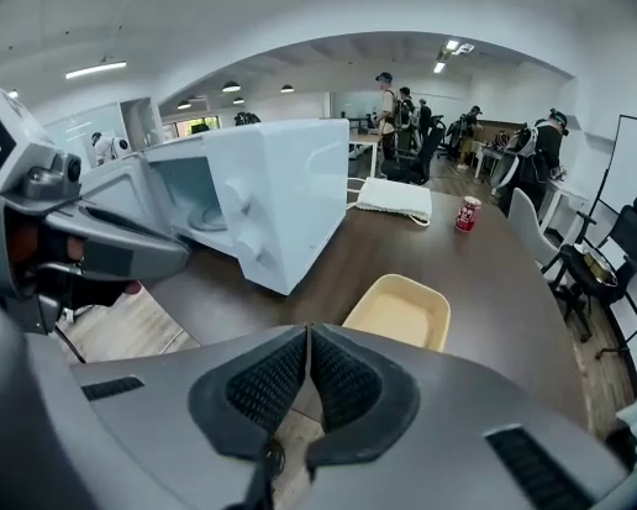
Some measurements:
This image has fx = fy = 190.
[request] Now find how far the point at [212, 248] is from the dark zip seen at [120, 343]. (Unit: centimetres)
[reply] I can't find the dark zip in this picture.
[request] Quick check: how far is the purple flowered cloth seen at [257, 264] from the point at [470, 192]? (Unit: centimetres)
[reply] I can't answer that: there isn't a purple flowered cloth in the photo.
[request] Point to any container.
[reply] [399, 309]
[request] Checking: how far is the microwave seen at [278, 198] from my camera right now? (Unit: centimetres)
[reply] 19.4 cm.
